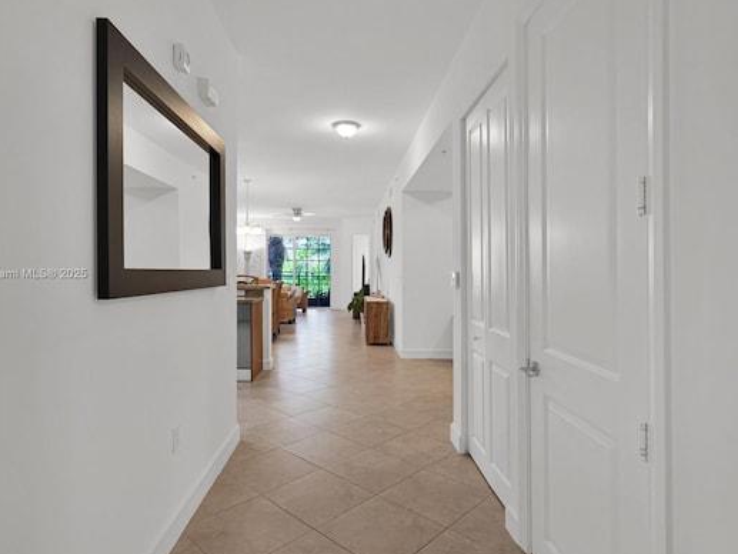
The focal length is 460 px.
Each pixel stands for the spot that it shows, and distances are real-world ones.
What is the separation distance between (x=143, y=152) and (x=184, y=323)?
0.77 meters

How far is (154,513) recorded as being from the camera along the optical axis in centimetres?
173

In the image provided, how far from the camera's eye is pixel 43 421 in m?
1.11

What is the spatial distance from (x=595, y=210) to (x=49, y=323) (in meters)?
1.50

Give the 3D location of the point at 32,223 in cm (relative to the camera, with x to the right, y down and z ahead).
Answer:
(-79, -12, 106)

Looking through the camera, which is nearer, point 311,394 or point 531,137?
point 531,137

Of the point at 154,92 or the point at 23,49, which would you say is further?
the point at 154,92

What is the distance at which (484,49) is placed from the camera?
2.38m

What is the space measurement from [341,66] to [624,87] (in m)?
2.32

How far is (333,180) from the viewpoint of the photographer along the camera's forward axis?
7293 mm

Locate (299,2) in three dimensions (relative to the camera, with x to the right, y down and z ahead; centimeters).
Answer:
(-37, -143, 238)

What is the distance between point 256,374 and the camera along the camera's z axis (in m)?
4.89

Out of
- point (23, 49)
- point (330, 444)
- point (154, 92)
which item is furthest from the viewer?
point (330, 444)

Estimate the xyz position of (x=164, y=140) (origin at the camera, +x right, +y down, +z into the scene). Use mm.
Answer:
(-826, -551, 1840)

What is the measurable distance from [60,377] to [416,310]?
5.14 m

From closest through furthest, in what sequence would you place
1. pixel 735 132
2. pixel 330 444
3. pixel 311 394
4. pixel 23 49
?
pixel 735 132
pixel 23 49
pixel 330 444
pixel 311 394

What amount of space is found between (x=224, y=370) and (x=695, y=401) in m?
2.35

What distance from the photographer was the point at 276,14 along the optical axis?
8.20ft

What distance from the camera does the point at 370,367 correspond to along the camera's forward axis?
5514 millimetres

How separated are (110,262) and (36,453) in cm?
54

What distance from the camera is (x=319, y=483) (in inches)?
97.8

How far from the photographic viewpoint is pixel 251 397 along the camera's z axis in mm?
4163

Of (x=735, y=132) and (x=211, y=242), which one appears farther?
(x=211, y=242)
